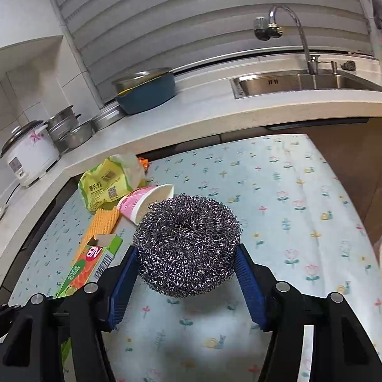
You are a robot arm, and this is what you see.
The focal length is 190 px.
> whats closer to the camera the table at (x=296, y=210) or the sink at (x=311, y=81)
The table, it seems.
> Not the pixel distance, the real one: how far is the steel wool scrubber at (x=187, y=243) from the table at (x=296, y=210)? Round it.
It comes to 7 inches.
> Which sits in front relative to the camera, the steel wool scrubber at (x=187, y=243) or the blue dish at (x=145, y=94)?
Closer: the steel wool scrubber
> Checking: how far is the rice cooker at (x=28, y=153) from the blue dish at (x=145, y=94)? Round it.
21 inches
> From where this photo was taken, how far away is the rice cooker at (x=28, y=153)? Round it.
22 inches, roughly.
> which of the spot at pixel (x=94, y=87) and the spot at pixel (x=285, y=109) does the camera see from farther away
The spot at pixel (x=94, y=87) lies farther out.
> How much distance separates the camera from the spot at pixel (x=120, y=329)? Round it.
7 inches from the camera.
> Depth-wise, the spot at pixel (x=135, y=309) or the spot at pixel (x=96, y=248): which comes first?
The spot at pixel (x=96, y=248) is closer to the camera.
